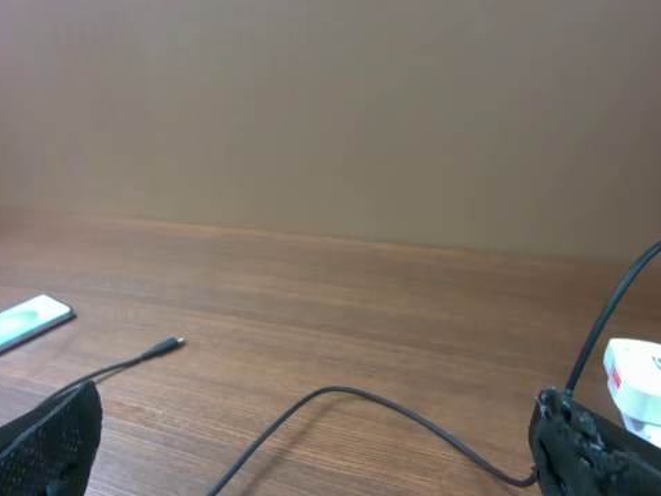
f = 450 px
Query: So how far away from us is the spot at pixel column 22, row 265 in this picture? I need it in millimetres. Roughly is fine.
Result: 605
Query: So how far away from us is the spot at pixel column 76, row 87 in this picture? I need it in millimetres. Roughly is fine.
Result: 703
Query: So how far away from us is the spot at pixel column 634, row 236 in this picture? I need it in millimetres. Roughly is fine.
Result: 566
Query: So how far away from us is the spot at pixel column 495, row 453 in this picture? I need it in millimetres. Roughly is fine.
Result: 313
